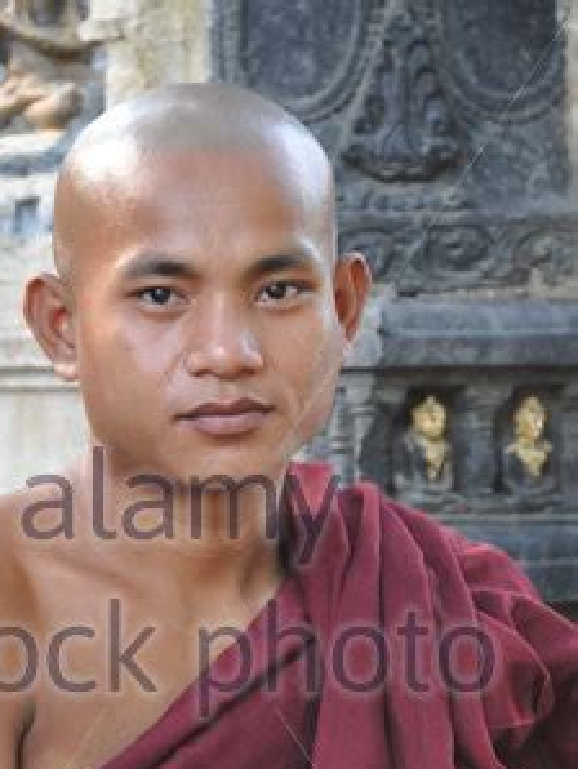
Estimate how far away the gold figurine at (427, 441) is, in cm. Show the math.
Opposite edges: (426, 395), (434, 486)
Actual span ≈ 13.9 cm
Apparent span = √((434 − 426)² + (486 − 395)²) = 91 px
Focal length ≈ 4750 px
Depth = focal length × actual span ÷ apparent span = 4750 × 13.9 ÷ 91 = 725.5 cm
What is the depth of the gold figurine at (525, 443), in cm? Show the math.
Opposite edges: (543, 403), (526, 478)
Actual span ≈ 12.1 cm
Apparent span = √((543 − 526)² + (478 − 403)²) = 77 px
Depth = focal length × actual span ÷ apparent span = 4750 × 12.1 ÷ 77 = 746.4 cm
